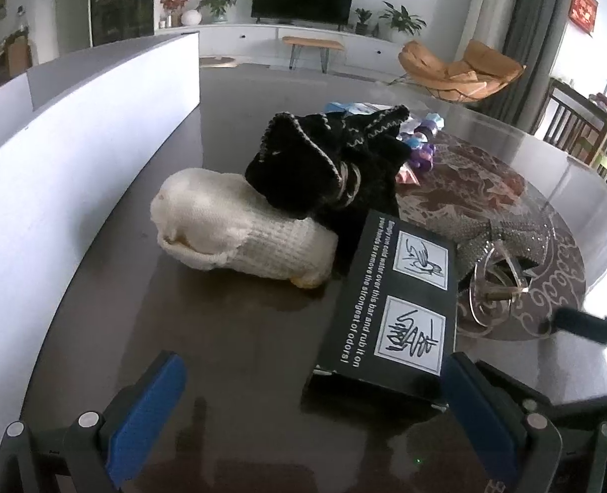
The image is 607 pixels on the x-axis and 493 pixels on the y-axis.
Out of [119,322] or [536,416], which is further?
[119,322]

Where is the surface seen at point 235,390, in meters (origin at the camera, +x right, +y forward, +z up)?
(-0.034, 0.135, -0.069)

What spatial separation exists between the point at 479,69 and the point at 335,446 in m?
2.65

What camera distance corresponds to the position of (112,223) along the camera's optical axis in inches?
7.99

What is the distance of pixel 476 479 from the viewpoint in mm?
105

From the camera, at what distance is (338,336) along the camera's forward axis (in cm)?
11.3

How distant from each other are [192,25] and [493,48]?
2808 mm

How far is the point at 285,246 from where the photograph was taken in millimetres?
164

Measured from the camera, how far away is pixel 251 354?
0.15m

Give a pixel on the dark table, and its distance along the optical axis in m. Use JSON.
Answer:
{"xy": [239, 360], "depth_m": 0.146}

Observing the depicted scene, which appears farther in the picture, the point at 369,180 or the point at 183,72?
the point at 183,72

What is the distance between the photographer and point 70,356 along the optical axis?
0.423ft

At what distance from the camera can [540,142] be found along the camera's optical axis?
51.8cm

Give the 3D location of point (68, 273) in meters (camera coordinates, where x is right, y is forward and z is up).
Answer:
(-0.153, 0.156, -0.015)

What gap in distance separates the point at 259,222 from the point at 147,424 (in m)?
0.11

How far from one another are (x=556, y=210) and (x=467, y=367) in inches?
14.40

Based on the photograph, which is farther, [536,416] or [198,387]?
[198,387]

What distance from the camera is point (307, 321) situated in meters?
0.17
